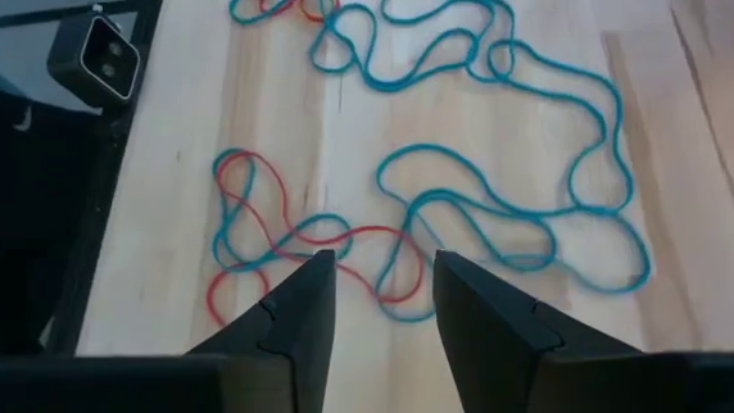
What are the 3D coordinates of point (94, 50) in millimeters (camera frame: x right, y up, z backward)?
(-174, 99, -256)

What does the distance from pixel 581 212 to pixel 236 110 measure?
222 millimetres

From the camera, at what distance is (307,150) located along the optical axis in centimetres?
26.3

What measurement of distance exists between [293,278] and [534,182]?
0.189m

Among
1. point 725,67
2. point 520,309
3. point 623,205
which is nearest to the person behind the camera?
point 520,309

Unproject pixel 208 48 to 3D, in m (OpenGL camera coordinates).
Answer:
(-0.118, 0.118, -0.305)

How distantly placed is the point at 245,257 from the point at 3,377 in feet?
0.707

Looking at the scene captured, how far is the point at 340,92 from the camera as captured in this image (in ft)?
0.903

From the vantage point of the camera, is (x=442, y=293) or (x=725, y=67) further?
(x=725, y=67)

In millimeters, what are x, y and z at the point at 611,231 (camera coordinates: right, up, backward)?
(128, -13, -223)

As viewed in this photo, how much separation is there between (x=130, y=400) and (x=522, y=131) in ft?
0.820

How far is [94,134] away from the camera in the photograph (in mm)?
289

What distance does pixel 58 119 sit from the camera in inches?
11.76

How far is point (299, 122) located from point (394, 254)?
10.7 centimetres

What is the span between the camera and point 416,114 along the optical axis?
262mm

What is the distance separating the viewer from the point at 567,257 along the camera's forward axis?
22.1cm

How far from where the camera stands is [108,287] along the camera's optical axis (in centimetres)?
24.8

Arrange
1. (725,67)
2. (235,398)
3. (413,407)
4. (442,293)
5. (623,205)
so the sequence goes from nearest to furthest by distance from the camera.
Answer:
(235,398)
(442,293)
(413,407)
(623,205)
(725,67)

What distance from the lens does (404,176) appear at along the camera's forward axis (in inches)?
9.80

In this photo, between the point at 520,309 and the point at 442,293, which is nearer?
the point at 520,309

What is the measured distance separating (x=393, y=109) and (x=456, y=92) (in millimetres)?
41

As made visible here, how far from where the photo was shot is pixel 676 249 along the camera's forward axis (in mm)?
216

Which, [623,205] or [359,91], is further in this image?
[359,91]
